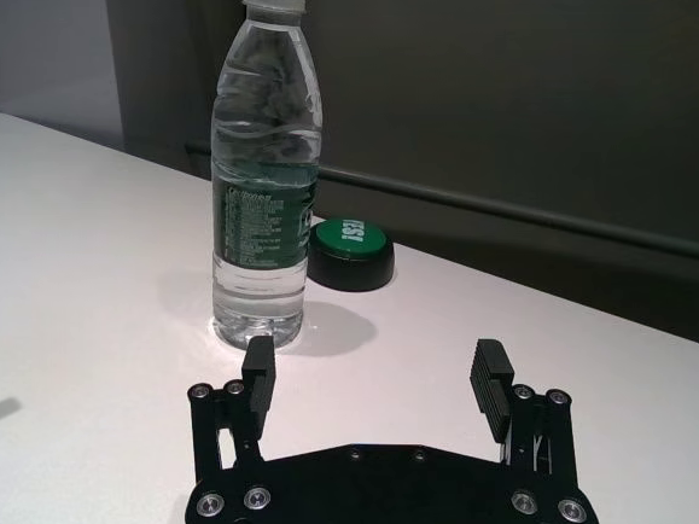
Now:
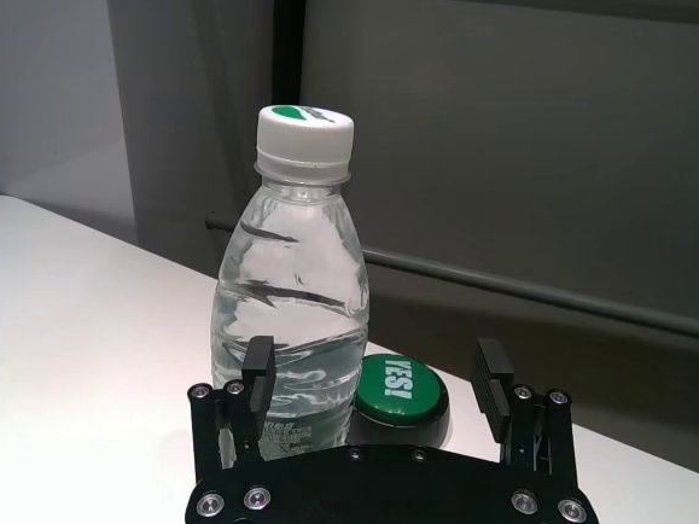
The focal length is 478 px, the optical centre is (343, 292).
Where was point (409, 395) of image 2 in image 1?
[361, 239]
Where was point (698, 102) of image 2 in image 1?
[621, 35]
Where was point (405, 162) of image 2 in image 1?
[367, 95]
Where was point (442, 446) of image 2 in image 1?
[388, 284]
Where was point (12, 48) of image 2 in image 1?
out of view
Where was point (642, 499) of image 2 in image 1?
[538, 316]
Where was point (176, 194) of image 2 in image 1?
[159, 115]
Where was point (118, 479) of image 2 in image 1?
[134, 296]
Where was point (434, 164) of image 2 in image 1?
[394, 96]
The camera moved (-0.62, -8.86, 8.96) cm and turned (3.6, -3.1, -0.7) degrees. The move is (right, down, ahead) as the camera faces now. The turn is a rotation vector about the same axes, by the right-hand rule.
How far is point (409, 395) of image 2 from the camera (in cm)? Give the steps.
Match in image 1: (361, 239)
Lens distortion: small
With the camera's turn undone = (361, 239) rotated by (-3.6, 3.1, 0.7) degrees = (387, 269)
Shift in y = 269 - 395 = -126 px
Pixels from centre = 269 - 292 = -23 px
Depth = (focal length × move down - pixels from centre × move ahead) / shift = (478 × (-8.86) - (-23) × 8.96) / (-126) = (-4235.08 - (-206.08)) / (-126) = -4029 / (-126) = 32.0 cm
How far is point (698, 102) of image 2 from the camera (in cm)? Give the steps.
Match in image 1: (621, 35)
Lens distortion: small
With the camera's turn undone = (621, 35) rotated by (-3.6, 3.1, 0.7) degrees = (650, 68)
Shift in x = 650 - 698 = -48 px
Pixels from centre = 650 - 343 = 307 px
Depth = (focal length × move right - pixels from centre × move ahead) / shift = (478 × (-0.62) - 307 × 8.96) / (-48) = (-296.36 - 2750.72) / (-48) = -3047.08 / (-48) = 63.5 cm
